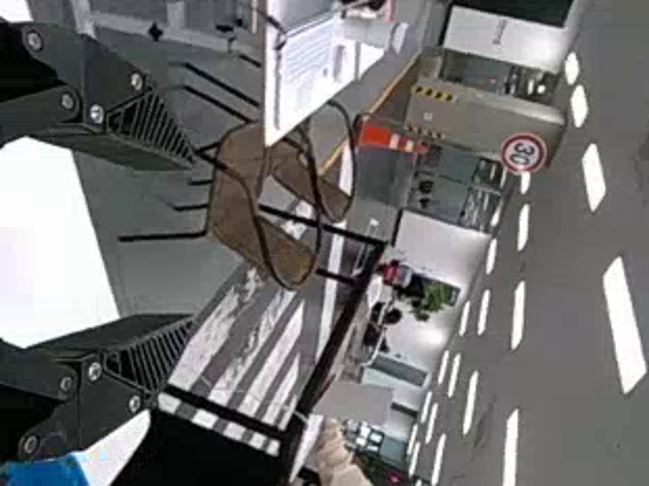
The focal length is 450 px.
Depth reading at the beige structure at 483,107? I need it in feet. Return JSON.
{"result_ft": 25.2}

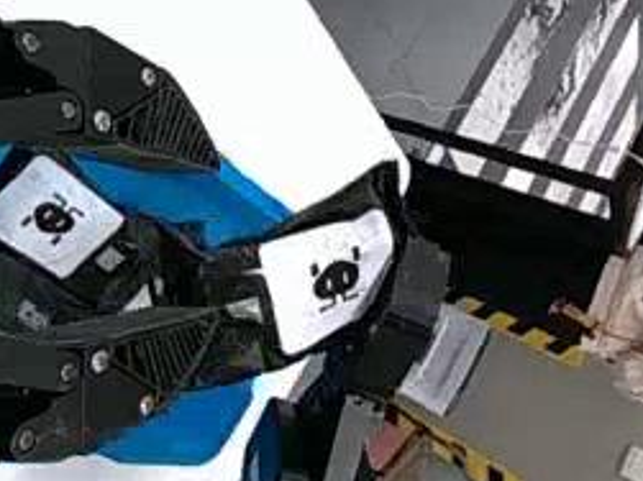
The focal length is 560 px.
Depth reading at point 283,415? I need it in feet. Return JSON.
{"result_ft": 1.0}

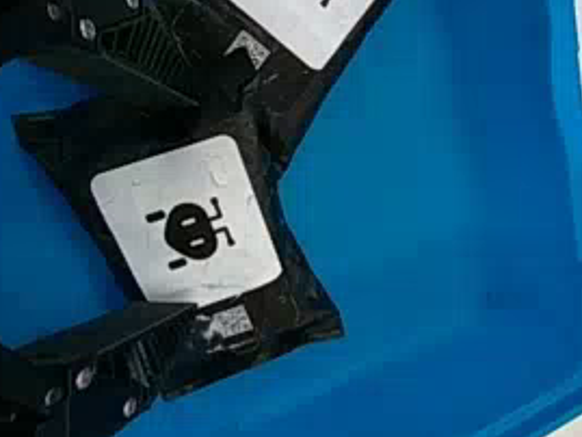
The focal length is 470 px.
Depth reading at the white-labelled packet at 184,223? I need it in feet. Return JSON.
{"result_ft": 0.6}

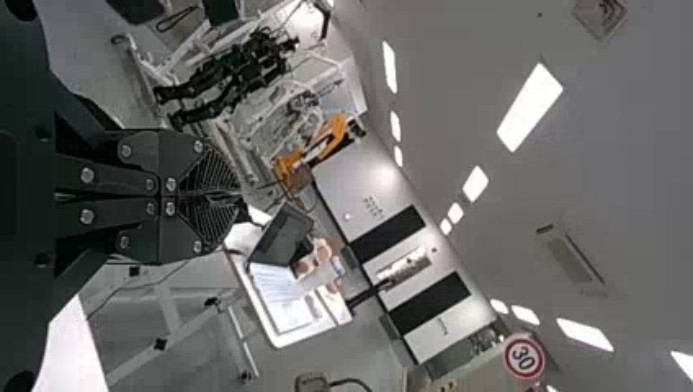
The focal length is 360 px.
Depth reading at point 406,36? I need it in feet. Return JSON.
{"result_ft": 14.8}

